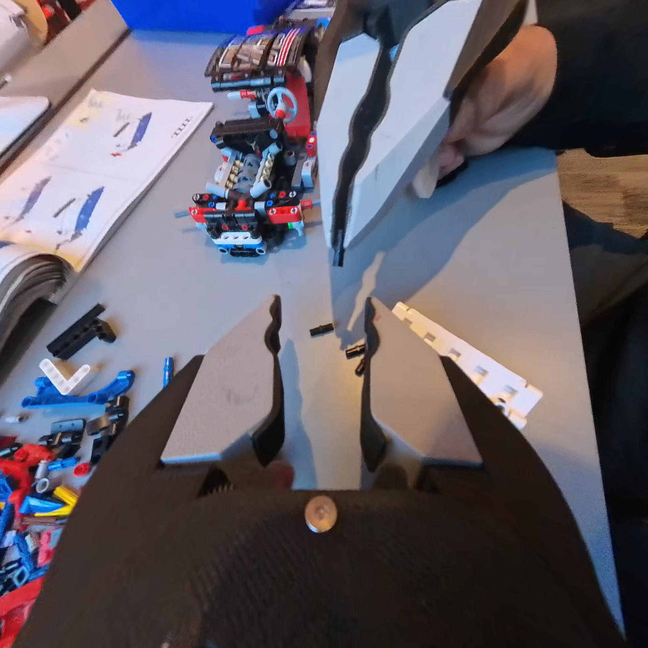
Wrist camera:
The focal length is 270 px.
The distance from the camera to the spot at <68, 62> is 43.6 centimetres.
A string stretched from the spot at <531, 234> to the spot at <301, 35> would measure 22.6 centimetres.
The spot at <369, 193> is at a depth of 11.2 centimetres.
Measured from the camera, the spot at <301, 35> is 20.7 centimetres away.
